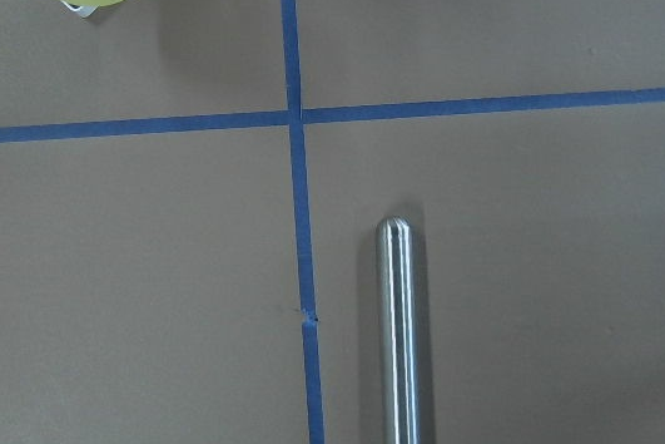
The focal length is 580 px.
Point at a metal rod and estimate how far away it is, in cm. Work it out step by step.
Pixel: (395, 250)
Edge pixels: (382, 352), (414, 350)
Apparent size = √((414 − 382)² + (352 − 350)²) = 32 px
Physical size ≈ 2.1 cm
Distance from the camera = focal length × physical size / apparent size = 580 × 2.1 / 32 = 38.1 cm
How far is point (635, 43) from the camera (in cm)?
40.2
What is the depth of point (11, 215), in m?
0.385
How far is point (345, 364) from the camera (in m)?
0.393
